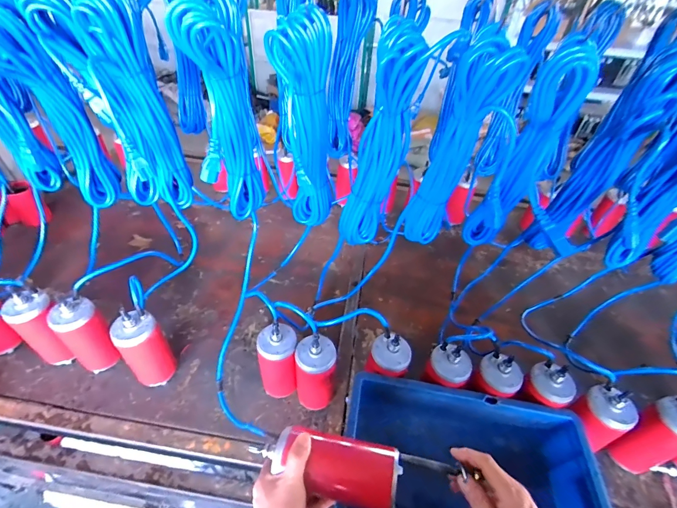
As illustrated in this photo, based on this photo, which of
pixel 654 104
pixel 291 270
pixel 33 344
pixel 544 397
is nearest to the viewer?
pixel 654 104

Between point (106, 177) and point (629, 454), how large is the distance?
46.38 inches

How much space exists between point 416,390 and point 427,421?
0.09 metres

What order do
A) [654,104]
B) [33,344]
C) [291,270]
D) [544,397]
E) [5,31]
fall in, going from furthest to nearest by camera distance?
1. [291,270]
2. [33,344]
3. [544,397]
4. [5,31]
5. [654,104]

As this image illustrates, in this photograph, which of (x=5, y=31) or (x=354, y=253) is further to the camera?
(x=354, y=253)

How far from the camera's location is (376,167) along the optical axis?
540 millimetres

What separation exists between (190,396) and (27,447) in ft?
0.94

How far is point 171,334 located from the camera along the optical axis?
81.7 cm

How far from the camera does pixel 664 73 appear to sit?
389 mm

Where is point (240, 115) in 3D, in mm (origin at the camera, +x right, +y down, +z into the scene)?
(-152, -215, 530)

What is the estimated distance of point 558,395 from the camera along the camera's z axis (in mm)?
590

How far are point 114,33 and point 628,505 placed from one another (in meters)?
1.12

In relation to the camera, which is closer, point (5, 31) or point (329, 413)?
point (5, 31)

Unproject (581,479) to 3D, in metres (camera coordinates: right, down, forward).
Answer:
(0.380, 0.353, 0.532)

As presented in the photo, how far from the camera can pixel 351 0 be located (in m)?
0.67

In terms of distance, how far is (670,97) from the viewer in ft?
1.30

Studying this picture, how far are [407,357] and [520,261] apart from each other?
69.1 cm

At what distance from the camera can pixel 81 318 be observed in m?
0.65

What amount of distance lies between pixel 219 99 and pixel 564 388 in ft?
2.43

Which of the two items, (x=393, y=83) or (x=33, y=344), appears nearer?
(x=393, y=83)

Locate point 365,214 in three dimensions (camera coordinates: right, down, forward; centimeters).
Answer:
(5.0, -7.1, 61.9)

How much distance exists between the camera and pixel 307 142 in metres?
0.55

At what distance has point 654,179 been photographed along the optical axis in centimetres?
53.2
